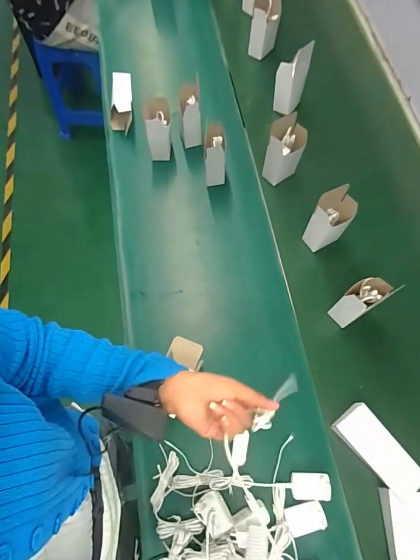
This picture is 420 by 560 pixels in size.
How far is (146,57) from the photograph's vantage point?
109.6cm

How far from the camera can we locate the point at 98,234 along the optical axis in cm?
235.0

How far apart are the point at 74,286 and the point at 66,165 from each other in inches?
34.91

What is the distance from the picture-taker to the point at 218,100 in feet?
3.58

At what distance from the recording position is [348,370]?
2.524 ft

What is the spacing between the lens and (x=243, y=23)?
112.0 centimetres

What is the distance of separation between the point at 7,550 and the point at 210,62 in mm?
1214

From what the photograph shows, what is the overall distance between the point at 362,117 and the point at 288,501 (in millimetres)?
831

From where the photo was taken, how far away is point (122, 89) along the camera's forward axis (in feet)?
2.80

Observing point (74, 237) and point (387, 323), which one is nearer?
point (387, 323)

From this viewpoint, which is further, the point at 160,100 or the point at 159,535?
the point at 160,100

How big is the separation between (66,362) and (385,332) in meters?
0.66

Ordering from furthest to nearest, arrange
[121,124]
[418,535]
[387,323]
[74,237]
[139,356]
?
[74,237] > [121,124] > [387,323] > [418,535] > [139,356]

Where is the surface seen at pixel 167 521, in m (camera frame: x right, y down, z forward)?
(-0.072, 0.402, 0.523)

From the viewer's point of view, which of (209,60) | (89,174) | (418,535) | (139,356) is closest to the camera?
(139,356)

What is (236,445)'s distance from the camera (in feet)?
1.79

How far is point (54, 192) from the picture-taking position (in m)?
2.17

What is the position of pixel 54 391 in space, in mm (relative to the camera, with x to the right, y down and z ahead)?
(-179, 130, 368)

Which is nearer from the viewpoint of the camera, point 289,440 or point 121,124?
point 289,440

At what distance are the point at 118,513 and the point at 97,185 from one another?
1974 millimetres

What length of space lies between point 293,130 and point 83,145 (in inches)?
58.87

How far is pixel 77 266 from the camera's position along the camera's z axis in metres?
2.46

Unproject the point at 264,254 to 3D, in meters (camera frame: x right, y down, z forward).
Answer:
(0.117, -0.049, 0.769)
